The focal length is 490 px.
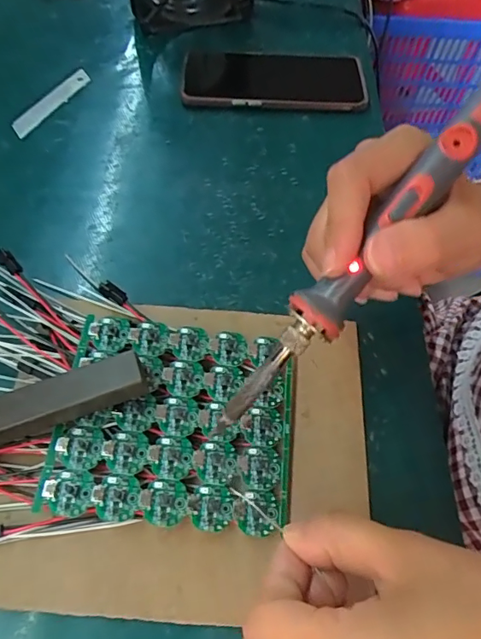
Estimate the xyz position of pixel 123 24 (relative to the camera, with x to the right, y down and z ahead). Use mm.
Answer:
(-122, -308, 517)

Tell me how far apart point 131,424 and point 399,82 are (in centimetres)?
131.1

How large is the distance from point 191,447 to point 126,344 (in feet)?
0.23

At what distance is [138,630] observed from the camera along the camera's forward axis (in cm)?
21.4

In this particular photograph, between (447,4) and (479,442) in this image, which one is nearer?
(479,442)

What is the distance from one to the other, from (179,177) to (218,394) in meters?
0.20

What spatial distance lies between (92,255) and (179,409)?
0.455 ft

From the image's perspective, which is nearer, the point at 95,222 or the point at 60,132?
the point at 95,222

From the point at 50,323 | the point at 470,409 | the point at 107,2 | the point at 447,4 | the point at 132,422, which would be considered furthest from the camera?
the point at 447,4

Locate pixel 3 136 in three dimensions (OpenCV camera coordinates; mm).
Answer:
(-192, -149, 401)

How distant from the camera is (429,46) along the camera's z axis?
1.22m

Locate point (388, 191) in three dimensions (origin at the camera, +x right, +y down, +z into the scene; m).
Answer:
(0.064, -0.055, 0.213)

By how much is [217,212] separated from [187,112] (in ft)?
0.40

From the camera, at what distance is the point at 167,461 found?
0.24 meters

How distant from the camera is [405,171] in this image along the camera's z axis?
0.21 m

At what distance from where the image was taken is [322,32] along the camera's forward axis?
0.51m

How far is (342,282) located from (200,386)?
101 millimetres

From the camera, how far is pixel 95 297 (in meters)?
0.32

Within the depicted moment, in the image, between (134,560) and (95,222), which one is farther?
(95,222)

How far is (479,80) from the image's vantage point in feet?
4.11

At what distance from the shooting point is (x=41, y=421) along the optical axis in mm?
235

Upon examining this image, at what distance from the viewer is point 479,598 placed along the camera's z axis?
15.3cm

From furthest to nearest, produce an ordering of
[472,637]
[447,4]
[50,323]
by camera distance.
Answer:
[447,4]
[50,323]
[472,637]
